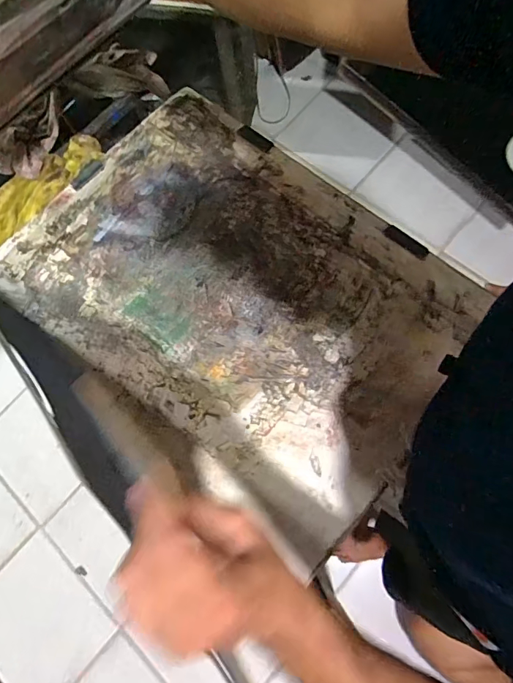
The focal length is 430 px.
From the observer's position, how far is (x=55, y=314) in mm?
771

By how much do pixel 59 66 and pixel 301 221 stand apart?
481mm

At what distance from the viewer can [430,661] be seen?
3.784 ft

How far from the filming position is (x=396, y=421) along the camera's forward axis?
0.683m

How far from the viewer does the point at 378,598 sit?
4.442ft

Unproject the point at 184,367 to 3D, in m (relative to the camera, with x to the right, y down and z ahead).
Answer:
(-0.123, 0.041, 0.730)

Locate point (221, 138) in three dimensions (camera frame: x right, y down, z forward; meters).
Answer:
(-0.072, -0.415, 0.849)

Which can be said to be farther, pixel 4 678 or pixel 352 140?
pixel 352 140

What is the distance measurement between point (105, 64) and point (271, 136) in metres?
0.988

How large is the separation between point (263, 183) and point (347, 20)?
1.829 ft

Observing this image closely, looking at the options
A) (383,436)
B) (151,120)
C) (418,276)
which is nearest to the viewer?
(383,436)

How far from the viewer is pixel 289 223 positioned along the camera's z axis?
78.8 centimetres

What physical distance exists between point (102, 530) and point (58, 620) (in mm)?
367

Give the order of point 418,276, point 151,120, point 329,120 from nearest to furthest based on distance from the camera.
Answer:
1. point 418,276
2. point 151,120
3. point 329,120

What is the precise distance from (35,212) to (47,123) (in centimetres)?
19.2

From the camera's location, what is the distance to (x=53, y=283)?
786 millimetres

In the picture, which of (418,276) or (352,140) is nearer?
(418,276)

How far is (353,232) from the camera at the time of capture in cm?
77.4

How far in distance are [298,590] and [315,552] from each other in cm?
38.2

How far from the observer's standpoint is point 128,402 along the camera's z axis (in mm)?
719

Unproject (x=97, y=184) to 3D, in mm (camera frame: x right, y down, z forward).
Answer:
(-319, -317, 838)

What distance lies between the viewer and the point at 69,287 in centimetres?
78.4

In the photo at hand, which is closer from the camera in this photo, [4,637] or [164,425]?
[164,425]
